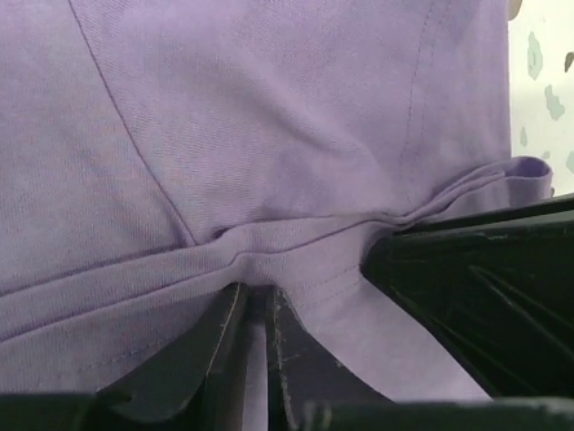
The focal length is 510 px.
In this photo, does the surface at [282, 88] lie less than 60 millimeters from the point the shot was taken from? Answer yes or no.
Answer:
no
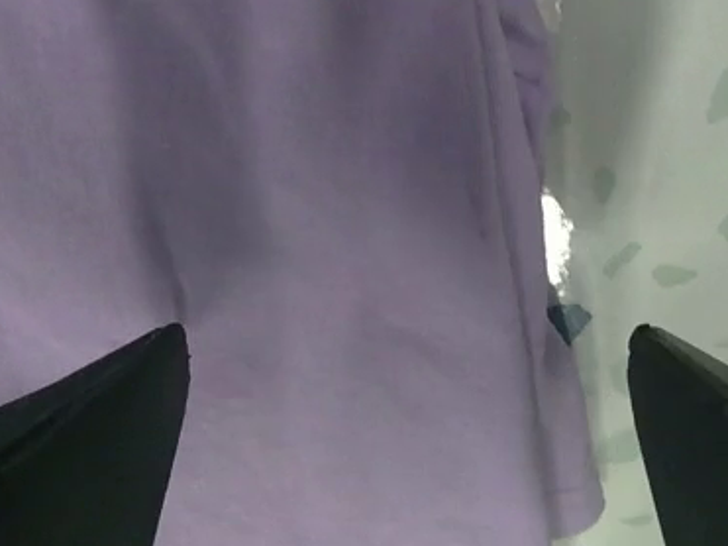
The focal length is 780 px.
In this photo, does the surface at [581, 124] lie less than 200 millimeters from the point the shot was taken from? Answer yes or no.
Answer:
yes
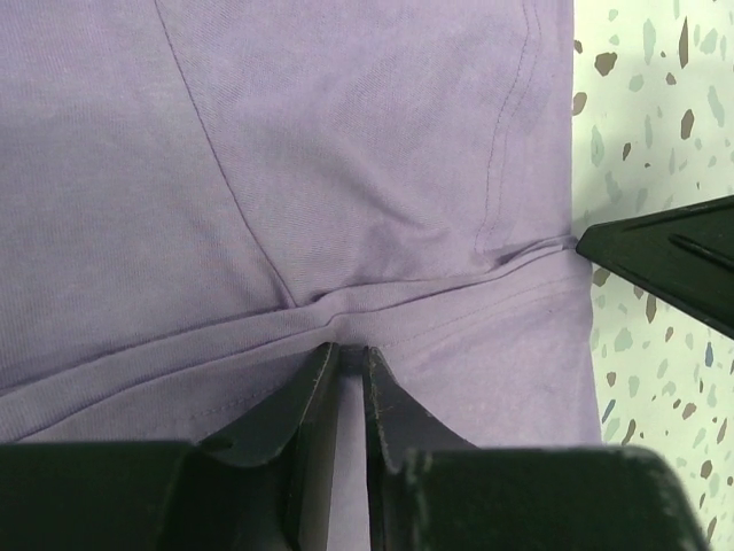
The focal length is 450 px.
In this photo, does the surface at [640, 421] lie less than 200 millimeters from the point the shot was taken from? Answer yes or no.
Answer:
no
